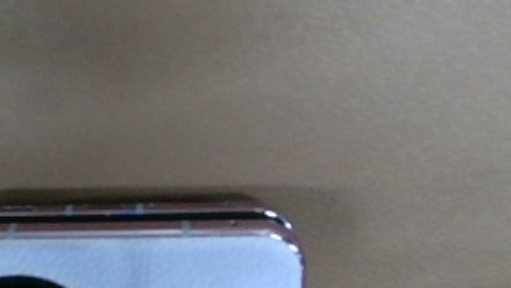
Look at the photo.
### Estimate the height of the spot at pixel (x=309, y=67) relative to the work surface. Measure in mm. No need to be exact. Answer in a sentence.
Its height is 0 millimetres.

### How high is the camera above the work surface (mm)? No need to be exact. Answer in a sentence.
It's 135 millimetres up.

